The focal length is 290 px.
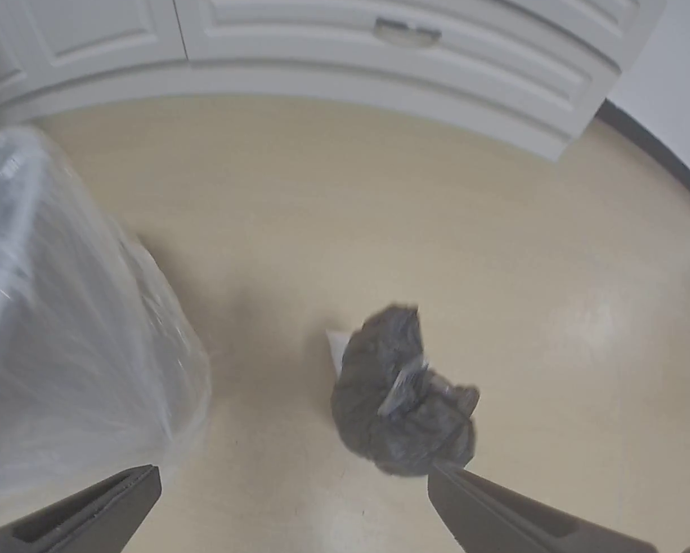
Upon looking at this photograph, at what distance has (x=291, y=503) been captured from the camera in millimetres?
221

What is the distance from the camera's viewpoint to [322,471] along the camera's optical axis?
9.55 inches

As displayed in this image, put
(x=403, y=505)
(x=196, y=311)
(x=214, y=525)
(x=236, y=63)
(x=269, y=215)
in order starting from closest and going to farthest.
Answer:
1. (x=214, y=525)
2. (x=403, y=505)
3. (x=196, y=311)
4. (x=269, y=215)
5. (x=236, y=63)

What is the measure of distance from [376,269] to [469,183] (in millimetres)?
262

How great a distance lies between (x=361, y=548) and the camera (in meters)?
0.208

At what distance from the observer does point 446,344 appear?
334 mm

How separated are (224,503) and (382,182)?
0.467 meters

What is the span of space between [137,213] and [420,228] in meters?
0.412

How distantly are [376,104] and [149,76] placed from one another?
0.488 meters

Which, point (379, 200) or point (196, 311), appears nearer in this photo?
point (196, 311)

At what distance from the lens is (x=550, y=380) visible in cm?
33.5

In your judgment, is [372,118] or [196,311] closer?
[196,311]

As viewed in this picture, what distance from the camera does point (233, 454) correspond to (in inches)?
9.28

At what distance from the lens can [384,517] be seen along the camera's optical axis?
0.228 meters

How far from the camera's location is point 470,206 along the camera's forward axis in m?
0.463

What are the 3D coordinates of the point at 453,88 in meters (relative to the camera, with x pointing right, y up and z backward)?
(0.214, 0.358, -0.514)

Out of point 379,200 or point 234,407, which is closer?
point 234,407

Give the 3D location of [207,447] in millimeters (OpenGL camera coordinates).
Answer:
(-132, -167, -233)

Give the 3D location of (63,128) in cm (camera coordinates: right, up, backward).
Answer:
(-64.1, 39.6, -46.9)

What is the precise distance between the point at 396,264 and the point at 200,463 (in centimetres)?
32.2

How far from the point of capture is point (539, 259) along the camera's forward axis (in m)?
0.437

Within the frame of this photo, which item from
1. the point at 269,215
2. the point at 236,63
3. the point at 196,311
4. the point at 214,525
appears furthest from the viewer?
the point at 236,63
